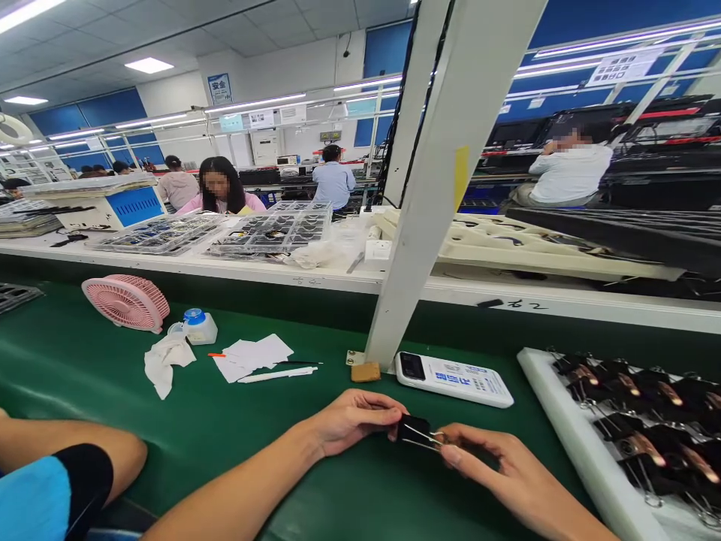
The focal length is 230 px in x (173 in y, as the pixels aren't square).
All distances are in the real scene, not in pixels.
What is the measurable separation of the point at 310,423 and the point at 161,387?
11.41 inches

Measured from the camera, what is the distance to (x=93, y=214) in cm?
48.2

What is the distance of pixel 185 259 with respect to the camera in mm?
389

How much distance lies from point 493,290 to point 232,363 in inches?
17.84

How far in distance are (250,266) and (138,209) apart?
1.906 feet

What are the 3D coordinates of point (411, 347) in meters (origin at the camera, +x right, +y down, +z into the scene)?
(0.092, 0.208, 0.557)

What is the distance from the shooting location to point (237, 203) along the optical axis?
1109 mm

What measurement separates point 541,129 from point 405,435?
12.193ft

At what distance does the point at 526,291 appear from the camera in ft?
1.275

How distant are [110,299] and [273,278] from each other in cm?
41.2

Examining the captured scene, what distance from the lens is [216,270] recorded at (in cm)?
36.3

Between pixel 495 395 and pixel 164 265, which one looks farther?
pixel 495 395

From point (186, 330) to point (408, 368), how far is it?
41.0cm

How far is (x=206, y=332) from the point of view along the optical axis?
16.68 inches

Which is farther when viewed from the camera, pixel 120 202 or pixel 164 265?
pixel 120 202

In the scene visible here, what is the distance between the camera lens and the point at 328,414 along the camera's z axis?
1.000 ft

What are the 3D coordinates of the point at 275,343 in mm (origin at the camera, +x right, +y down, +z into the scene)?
(-175, 208, 477)

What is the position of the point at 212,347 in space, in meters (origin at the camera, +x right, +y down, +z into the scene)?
(-0.308, 0.224, 0.437)

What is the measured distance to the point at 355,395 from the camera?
1.140 feet

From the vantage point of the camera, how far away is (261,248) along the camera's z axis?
410 mm
